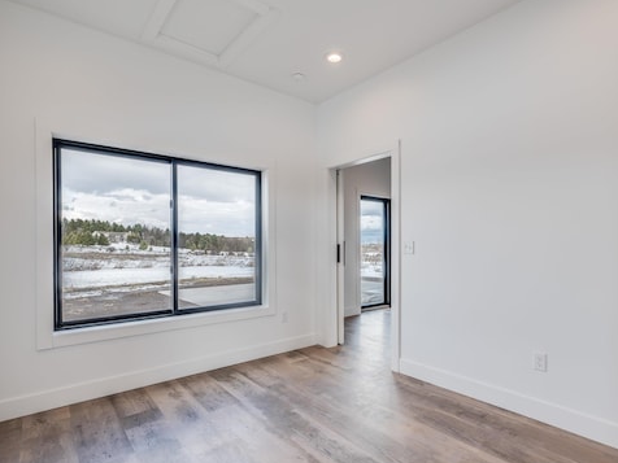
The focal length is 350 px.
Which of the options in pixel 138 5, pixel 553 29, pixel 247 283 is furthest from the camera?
pixel 247 283

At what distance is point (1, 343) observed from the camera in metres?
2.58

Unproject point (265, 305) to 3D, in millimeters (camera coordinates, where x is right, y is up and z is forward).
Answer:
(-475, -835, 3932)

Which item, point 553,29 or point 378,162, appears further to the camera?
point 378,162

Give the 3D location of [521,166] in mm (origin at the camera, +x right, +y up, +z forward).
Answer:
(1534, 464, 2469)

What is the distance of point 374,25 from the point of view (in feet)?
9.28

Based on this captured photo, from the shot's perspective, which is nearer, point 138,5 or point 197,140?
point 138,5

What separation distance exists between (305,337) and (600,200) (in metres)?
3.16

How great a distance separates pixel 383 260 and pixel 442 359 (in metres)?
4.03

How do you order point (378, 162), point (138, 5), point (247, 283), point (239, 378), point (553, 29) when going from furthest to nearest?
point (378, 162) > point (247, 283) > point (239, 378) > point (138, 5) > point (553, 29)

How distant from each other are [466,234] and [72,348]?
324 centimetres

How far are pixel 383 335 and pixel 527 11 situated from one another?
371 cm

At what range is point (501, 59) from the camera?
2.61m

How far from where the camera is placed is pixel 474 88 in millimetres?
2767

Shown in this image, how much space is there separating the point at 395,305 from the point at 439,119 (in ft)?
5.63

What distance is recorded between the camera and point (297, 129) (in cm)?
427

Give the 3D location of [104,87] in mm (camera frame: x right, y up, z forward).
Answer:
(-1666, 1173, 3070)

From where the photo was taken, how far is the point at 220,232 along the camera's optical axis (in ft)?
12.6

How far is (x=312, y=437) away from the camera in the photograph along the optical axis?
86.7 inches

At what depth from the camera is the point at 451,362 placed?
2.85 m

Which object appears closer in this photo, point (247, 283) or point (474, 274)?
point (474, 274)

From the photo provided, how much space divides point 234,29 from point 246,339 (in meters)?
2.90
